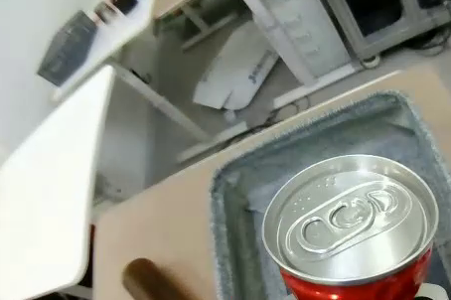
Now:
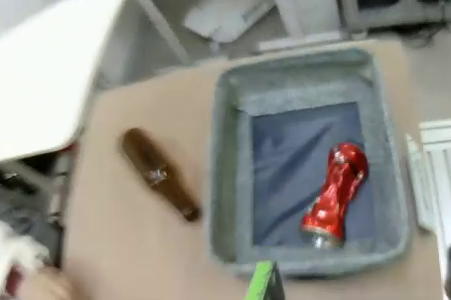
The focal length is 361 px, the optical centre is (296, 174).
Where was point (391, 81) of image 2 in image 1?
[435, 118]
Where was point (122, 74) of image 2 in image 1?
[143, 171]
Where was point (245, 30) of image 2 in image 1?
[256, 90]
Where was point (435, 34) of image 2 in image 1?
[449, 36]
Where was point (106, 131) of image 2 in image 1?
[115, 258]
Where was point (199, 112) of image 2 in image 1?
[208, 219]
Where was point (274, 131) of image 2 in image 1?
hidden
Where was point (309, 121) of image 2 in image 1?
hidden
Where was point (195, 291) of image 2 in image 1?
out of view
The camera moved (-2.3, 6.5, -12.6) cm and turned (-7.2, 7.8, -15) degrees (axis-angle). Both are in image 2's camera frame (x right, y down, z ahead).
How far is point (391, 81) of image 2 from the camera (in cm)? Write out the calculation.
Match in image 1: (435, 118)
Lens distortion: too large to triangulate
Depth ≈ 52.1 cm
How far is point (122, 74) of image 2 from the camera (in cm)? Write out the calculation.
Match in image 1: (143, 171)
Lens distortion: too large to triangulate
Depth ≈ 193.8 cm
